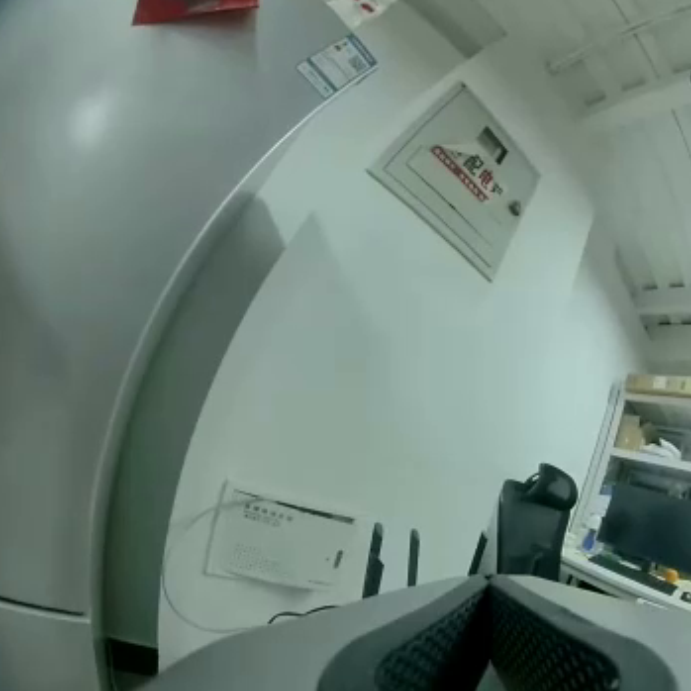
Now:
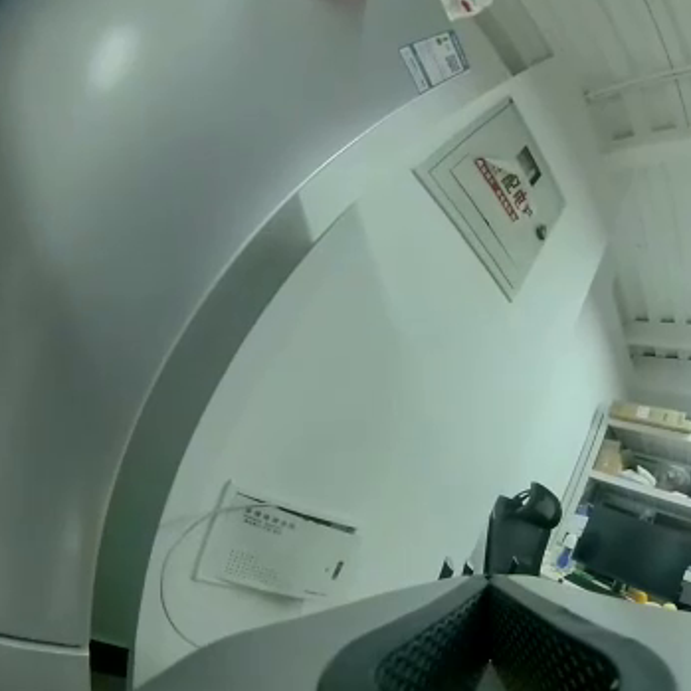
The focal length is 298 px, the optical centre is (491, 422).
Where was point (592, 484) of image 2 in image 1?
[616, 462]
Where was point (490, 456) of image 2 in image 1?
[489, 439]
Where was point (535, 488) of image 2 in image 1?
[545, 469]
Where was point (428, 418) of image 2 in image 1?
[416, 406]
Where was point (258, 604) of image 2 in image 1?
[266, 595]
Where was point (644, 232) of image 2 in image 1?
[636, 196]
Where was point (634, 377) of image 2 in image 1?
[650, 347]
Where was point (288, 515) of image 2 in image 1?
[285, 509]
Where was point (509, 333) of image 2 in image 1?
[494, 313]
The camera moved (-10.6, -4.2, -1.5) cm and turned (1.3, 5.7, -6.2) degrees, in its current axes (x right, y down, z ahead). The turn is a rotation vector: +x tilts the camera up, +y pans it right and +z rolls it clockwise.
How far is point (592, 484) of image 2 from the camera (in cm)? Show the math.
Same point in image 1: (616, 462)
Lens distortion: small
Without the rotation = (616, 462) rotated by (-1.3, -5.7, 6.2) degrees = (578, 479)
Parallax in x = 578 - 592 = -14 px
Pixels from centre = 578 - 491 = 87 px
Depth = (focal length * move right - pixels from centre * move ahead) / parallax = (298 * (-10.6) - 87 * (-1.5)) / (-14) = (-3158.8 - (-130.5)) / (-14) = -3028.3 / (-14) = 216.3 cm
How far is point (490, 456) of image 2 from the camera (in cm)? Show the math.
Same point in image 1: (489, 439)
Lens distortion: small
Without the rotation = (489, 439) rotated by (-1.3, -5.7, 6.2) degrees = (457, 444)
Parallax in x = 457 - 490 = -33 px
Pixels from centre = 457 - 491 = -34 px
Depth = (focal length * move right - pixels from centre * move ahead) / parallax = (298 * (-10.6) - (-34) * (-1.5)) / (-33) = (-3158.8 - 51) / (-33) = -3209.8 / (-33) = 97.3 cm
